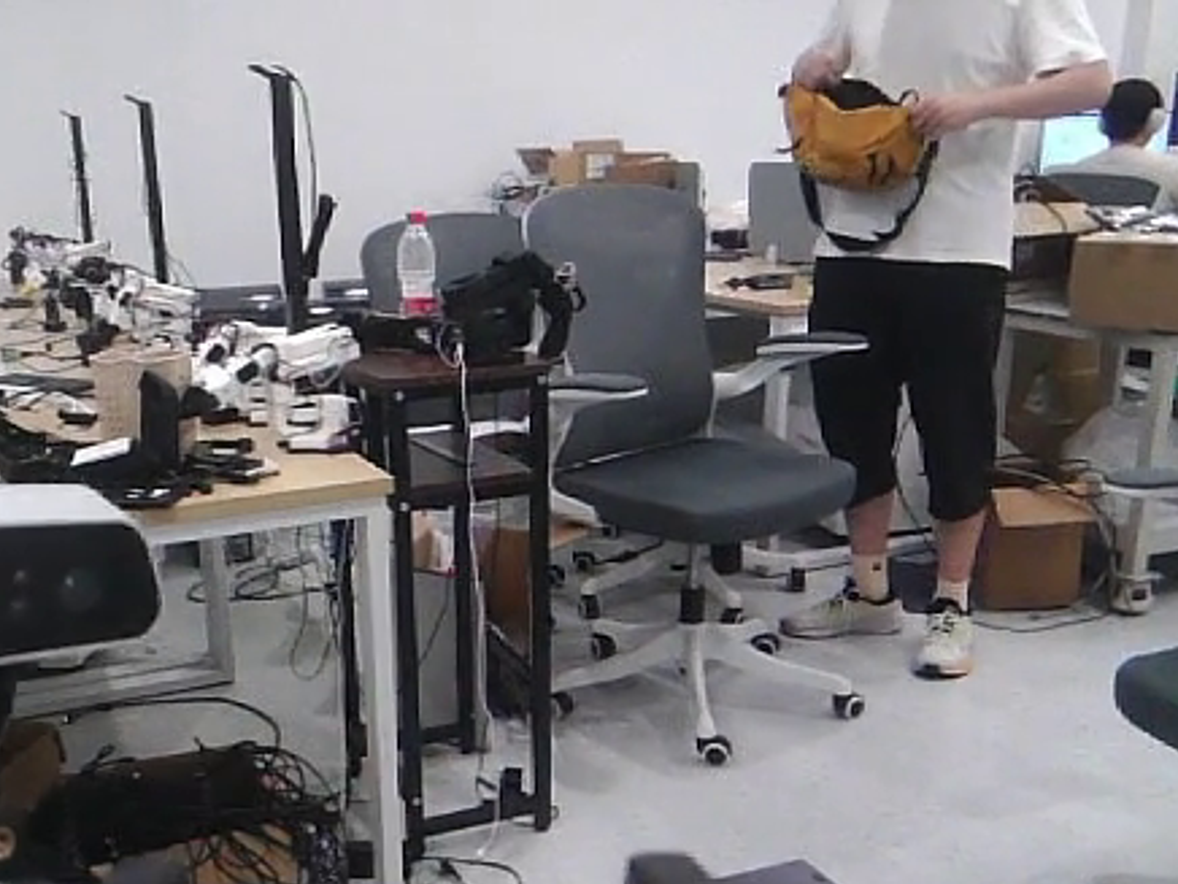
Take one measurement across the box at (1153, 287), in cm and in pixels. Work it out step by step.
True size ≈ 20.8 cm
Endpoints: (1153, 236), (1153, 331)
Apparent size = 331 - 236 = 95 px
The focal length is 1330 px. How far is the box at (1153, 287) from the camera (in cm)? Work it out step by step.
Distance from the camera = focal length · true size / apparent size = 1330 · 20.8 / 95 = 291.2 cm
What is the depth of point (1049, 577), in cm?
319.8
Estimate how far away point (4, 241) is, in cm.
418.1
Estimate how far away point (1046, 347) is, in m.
3.489
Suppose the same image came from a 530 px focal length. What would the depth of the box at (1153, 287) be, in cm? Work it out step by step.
Distance from the camera = focal length · true size / apparent size = 530 · 20.8 / 95 = 116.0 cm
